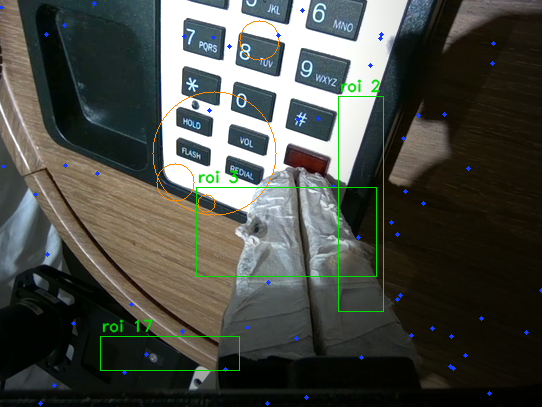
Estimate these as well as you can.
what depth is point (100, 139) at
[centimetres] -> About 16.6 centimeters.
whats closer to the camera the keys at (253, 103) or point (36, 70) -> The keys at (253, 103).
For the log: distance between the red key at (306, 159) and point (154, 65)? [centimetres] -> About 6.4 centimeters.
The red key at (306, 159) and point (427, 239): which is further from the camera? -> Point (427, 239).
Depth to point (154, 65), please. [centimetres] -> About 12.8 centimeters.
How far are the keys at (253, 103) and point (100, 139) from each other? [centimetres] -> About 8.8 centimeters.
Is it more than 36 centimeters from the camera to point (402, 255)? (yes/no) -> No.
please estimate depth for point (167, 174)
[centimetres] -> About 15.0 centimeters.
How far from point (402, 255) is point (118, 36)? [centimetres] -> About 14.4 centimeters.
